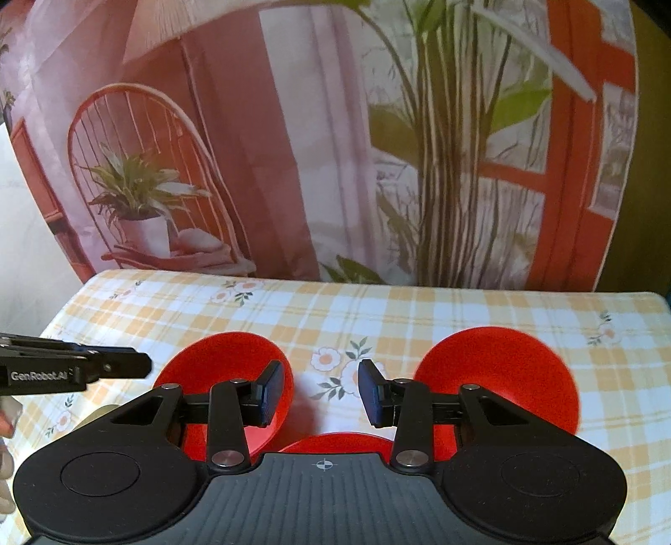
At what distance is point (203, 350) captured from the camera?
252 mm

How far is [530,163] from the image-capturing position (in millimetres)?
251

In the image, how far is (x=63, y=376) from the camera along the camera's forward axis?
0.120 m

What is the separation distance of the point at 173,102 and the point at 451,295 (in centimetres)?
42.6

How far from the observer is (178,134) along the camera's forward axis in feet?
1.189

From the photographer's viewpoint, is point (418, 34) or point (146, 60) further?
point (146, 60)

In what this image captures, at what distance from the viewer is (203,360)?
0.830ft

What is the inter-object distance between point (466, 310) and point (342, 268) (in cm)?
19.7

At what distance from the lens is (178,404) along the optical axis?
0.253 feet

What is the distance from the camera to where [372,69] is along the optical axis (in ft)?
0.818

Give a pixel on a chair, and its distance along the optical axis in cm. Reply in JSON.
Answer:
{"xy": [224, 253], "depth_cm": 51.0}

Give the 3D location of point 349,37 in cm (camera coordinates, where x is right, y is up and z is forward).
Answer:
(2.6, 24.9, 23.0)

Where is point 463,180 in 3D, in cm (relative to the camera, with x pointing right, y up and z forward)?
(15.1, 12.0, 29.9)

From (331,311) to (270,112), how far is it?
0.238 metres

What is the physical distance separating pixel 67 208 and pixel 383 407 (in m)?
0.850

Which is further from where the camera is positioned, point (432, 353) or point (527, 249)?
point (527, 249)

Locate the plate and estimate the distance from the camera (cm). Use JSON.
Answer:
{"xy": [331, 443], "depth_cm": 17.2}

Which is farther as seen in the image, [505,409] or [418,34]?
[418,34]

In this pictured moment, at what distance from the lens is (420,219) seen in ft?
1.145
